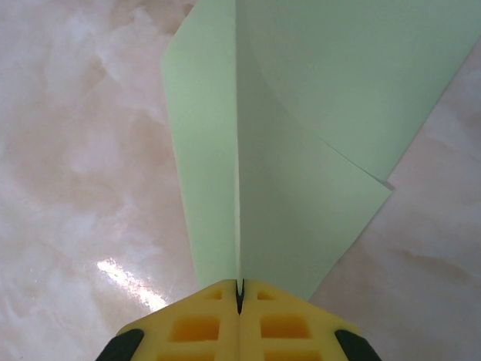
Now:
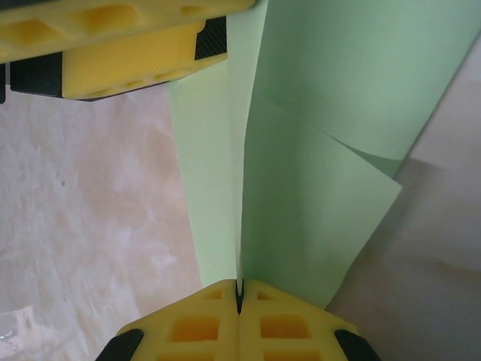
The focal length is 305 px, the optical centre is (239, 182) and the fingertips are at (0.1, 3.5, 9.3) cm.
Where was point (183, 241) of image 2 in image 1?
[174, 233]
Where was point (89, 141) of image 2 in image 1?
[32, 108]
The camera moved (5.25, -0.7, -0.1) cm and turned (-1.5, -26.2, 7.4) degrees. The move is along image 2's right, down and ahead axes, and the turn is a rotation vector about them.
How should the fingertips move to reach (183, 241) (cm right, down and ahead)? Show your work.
Match in image 1: (174, 233)
Lens distortion: small
Corrected for the turn = (174, 233) rotated by (1.5, 26.2, -7.4) degrees = (322, 224)
Disparity in x = 322 - 183 = 139 px
Pixels from centre = 322 - 239 = 83 px
Depth = (focal length · move right - pixels from centre · move ahead) / disparity = (305 · 5.25 - 83 · (-0.1)) / 139 = (1601.25 - (-8.3)) / 139 = 1609.55 / 139 = 11.6 cm
Right of the camera = (x - centre x) · depth / focal length = (183 - 239) · 11.6 / 305 = -2.1 cm
Down from the camera = (y - centre y) · depth / focal length = (241 - 182) · 11.6 / 305 = 2.2 cm
From the fingertips = (right, down, depth) - fingertips = (-2.1, 2.2, 11.6) - (0.1, 3.5, 9.3) = (-2.2, -1.3, 2.3) cm
Between the fingers? no
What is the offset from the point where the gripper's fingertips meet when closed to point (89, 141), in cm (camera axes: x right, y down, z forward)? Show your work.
Match in image 1: (32, 108)
Lens distortion: small
Corrected for the turn = (32, 108) rotated by (1.5, 26.2, -7.4) degrees = (189, 127)
Disparity in x = 189 - 89 = 100 px
Pixels from centre = 189 - 239 = -50 px
Depth = (focal length · move right - pixels from centre · move ahead) / disparity = (305 · 5.25 - (-50) · (-0.1)) / 100 = (1601.25 - 5) / 100 = 1596.25 / 100 = 16.0 cm
Right of the camera = (x - centre x) · depth / focal length = (89 - 239) · 16.0 / 305 = -7.9 cm
Down from the camera = (y - centre y) · depth / focal length = (141 - 182) · 16.0 / 305 = -2.2 cm
From the fingertips = (right, down, depth) - fingertips = (-7.9, -2.2, 16.0) - (0.1, 3.5, 9.3) = (-8.0, -5.7, 6.7) cm
Between the fingers? no
